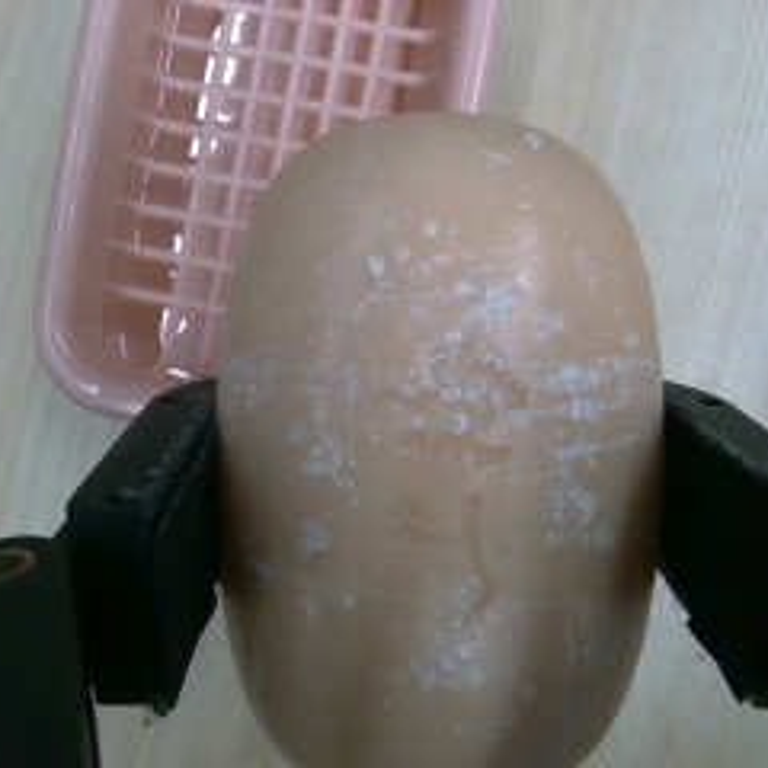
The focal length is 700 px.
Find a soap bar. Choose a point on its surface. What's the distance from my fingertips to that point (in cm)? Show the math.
Where the fingertips would meet: at (430, 430), depth ≈ 11.4 cm
Soap bar: at (440, 411), depth ≈ 7.2 cm
Ahead = object depth - fingertip depth = 7.2 - 11.4 = -4.2 cm
Right of the fingertips ≈ -0.2 cm
Down from the fingertips ≈ -0.5 cm
Distance = √(ahead² + right² + down²) = √((-4.2)² + (-0.2)² + (-0.5)²) = 4.2 cm
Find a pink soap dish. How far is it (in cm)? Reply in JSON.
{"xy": [219, 81], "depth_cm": 16.1}
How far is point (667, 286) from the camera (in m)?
0.169
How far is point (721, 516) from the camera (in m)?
0.077
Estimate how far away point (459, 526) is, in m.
0.072
